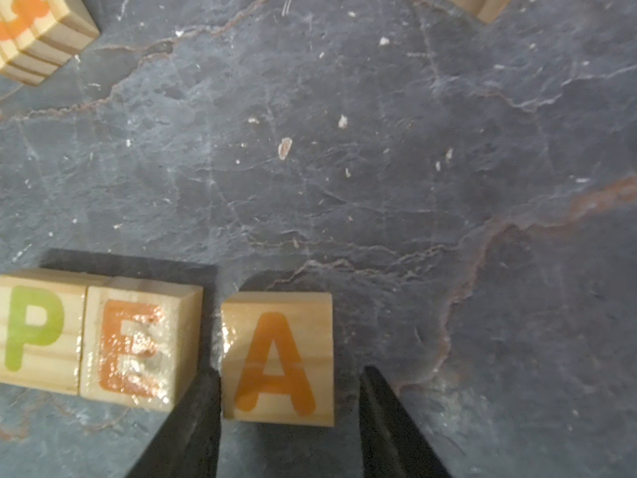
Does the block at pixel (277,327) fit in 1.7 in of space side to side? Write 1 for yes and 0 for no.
1
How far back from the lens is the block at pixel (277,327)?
The depth is 9 cm.
